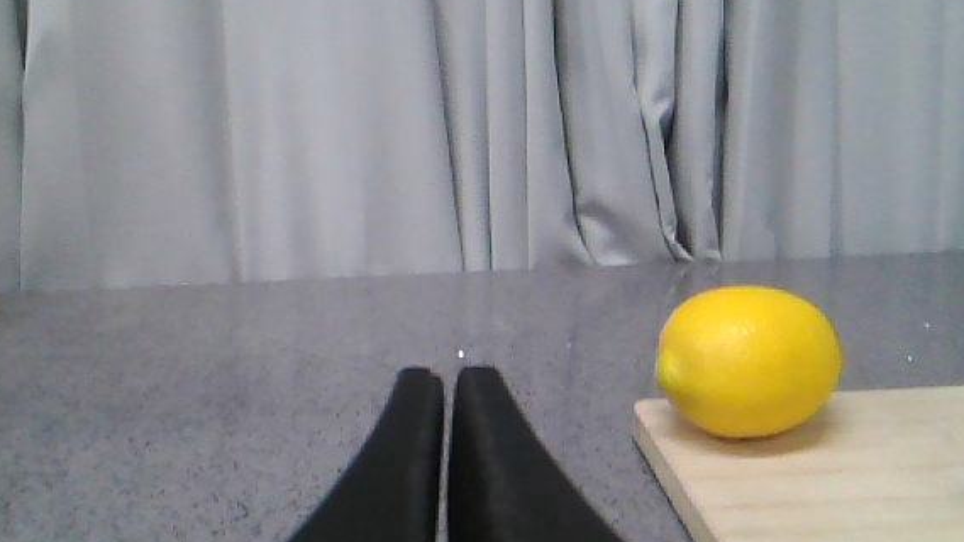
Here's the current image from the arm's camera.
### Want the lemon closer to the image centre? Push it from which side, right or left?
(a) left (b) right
(b) right

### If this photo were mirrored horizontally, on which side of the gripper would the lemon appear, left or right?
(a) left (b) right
(a) left

